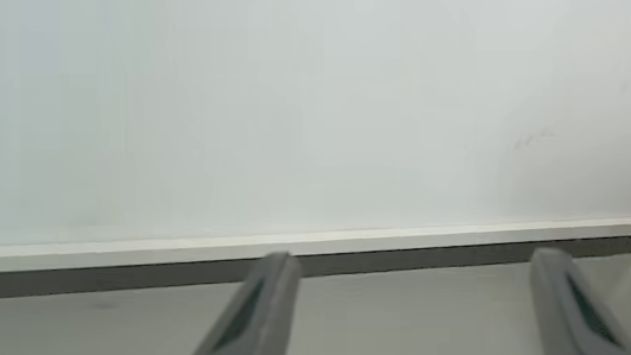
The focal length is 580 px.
1. What's the range from the camera to the surface at (180,184)?
A. 1.091 m
B. 0.637 m
C. 1.871 m
D. 0.371 m
B
2. quick check: the surface at (68,228) or the surface at (595,190) closer to cam?
A. the surface at (595,190)
B. the surface at (68,228)
B
3. Tell me how far into the scene the surface at (7,170) sits, measured from the camera.
A. 0.591 m
B. 0.385 m
A
4. camera distance: the surface at (101,42) less than the surface at (182,232)?
A. No
B. Yes
B
5. Give the depth of the surface at (606,188) relative to the camera.
A. 1.408 m
B. 4.805 m
C. 2.601 m
D. 0.762 m
D
